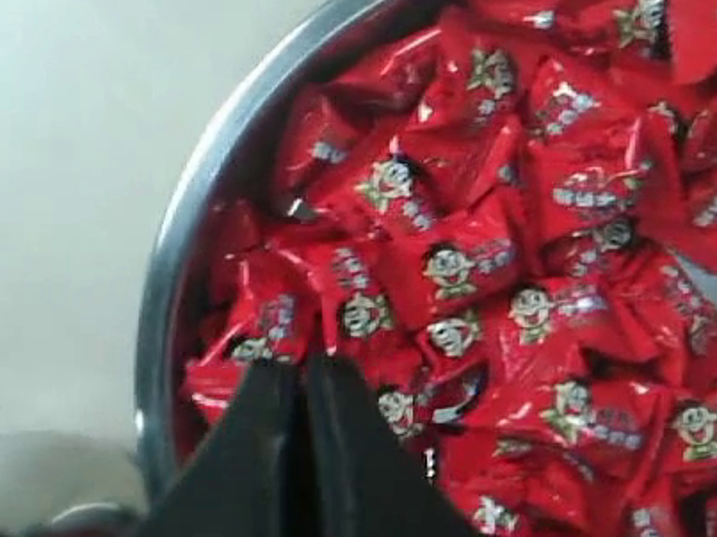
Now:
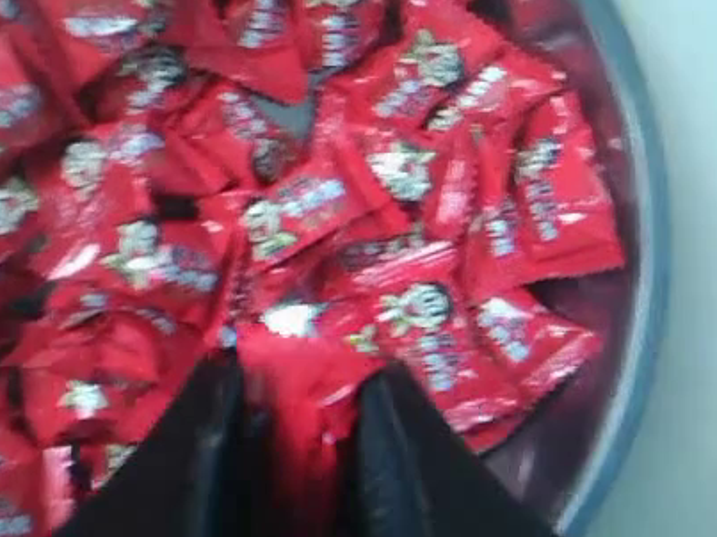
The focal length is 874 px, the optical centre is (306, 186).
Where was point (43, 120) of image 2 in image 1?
[512, 268]
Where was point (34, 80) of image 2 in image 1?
[512, 235]
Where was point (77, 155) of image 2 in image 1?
[527, 300]
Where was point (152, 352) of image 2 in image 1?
[578, 499]
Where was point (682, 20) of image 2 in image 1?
out of view
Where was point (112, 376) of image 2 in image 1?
[539, 507]
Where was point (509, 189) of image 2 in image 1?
out of view
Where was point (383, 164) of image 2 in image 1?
out of view
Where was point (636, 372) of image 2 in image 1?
out of view
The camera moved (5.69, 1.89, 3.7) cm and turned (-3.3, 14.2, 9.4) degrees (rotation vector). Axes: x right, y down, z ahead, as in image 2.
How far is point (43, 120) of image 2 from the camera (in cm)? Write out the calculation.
Match in image 1: (512, 268)
Lens distortion: small
Corrected for the turn = (512, 268) rotated by (3.3, -14.2, -9.4) degrees = (298, 200)
Parallax in x = 298 - 43 = 255 px
Pixels from centre = 298 - 306 = -8 px
Depth = (focal length × move right - pixels from centre × move ahead) / parallax = (874 × 5.69 - (-8) × 3.7) / 255 = (4973.06 - (-29.6)) / 255 = 5002.66 / 255 = 19.6 cm
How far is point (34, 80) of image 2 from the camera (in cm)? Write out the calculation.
Match in image 1: (512, 235)
Lens distortion: small
Corrected for the turn = (512, 235) rotated by (3.3, -14.2, -9.4) degrees = (293, 168)
Parallax in x = 293 - 34 = 259 px
Pixels from centre = 293 - 306 = -13 px
Depth = (focal length × move right - pixels from centre × move ahead) / parallax = (874 × 5.69 - (-13) × 3.7) / 259 = (4973.06 - (-48.1)) / 259 = 5021.16 / 259 = 19.4 cm
